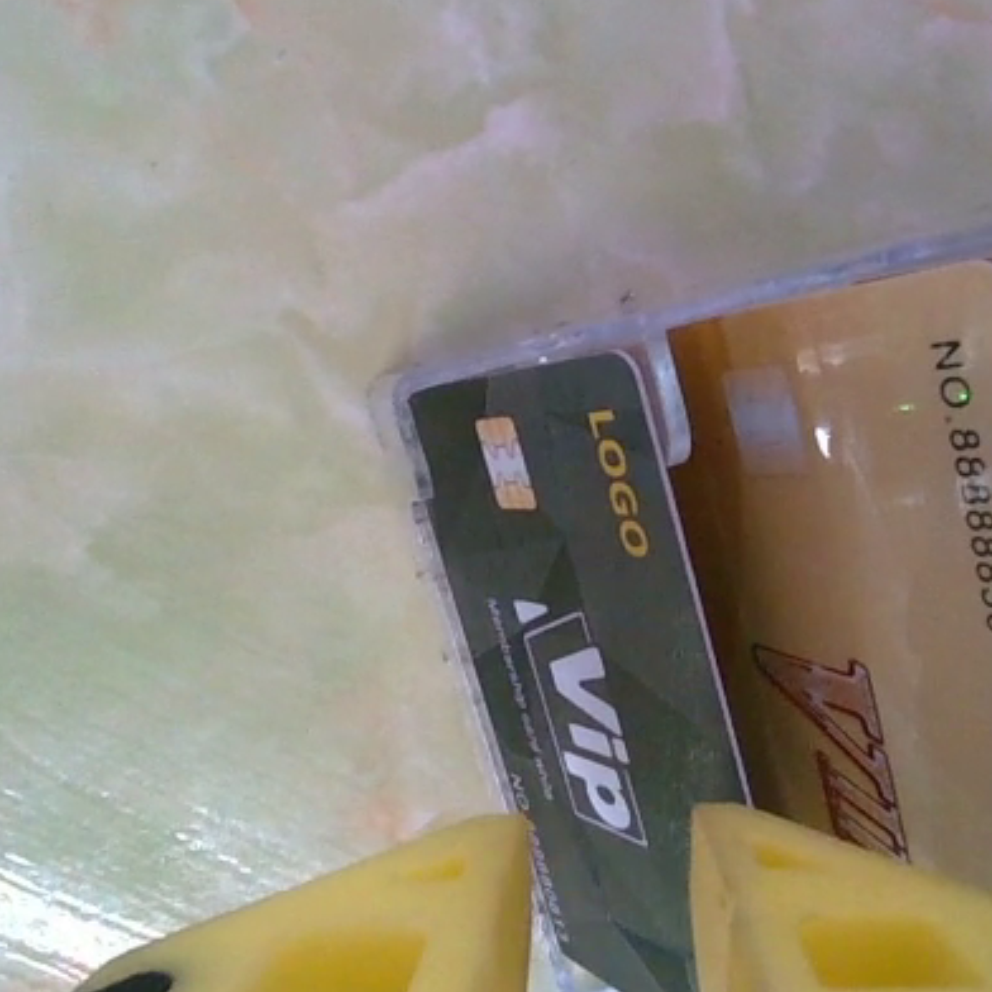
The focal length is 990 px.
Suppose a robot labels objects in order along a horizontal pass, and the black credit card at 547,509 gets an earlier label than the gold credit card at 869,492. Did it start at the right or left? Answer: left
If the gold credit card at 869,492 were pushed straight toward the black credit card at 547,509, which way would it move from the camera's view, left or right? Answer: left
